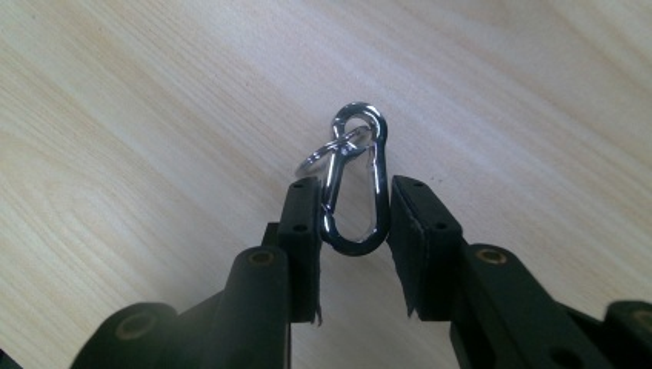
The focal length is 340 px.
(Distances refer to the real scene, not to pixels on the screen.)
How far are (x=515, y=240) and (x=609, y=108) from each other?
6.0 centimetres

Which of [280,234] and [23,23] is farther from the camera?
[23,23]

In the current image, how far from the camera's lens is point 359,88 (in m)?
0.131

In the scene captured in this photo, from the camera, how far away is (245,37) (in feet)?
0.436

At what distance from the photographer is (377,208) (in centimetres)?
10.3

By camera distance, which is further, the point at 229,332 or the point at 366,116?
the point at 366,116

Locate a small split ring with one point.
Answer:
[328, 157]

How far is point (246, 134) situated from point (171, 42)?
0.049 m

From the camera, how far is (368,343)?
5.32 inches

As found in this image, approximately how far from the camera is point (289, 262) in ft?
0.248

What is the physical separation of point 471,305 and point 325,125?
3.40 inches

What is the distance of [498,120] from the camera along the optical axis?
5.01 inches

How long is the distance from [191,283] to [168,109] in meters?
0.073

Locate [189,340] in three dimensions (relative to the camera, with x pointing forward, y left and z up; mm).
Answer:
(59, 24, -28)

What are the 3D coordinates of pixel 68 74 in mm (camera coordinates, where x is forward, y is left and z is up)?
(140, 108, 46)

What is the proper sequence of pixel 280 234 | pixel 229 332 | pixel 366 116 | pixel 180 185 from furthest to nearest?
pixel 180 185 → pixel 366 116 → pixel 280 234 → pixel 229 332

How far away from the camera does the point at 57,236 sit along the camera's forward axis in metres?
0.143

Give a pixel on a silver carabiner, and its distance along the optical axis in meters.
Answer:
(355, 188), 0.117 meters

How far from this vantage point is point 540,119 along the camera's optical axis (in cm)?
12.6
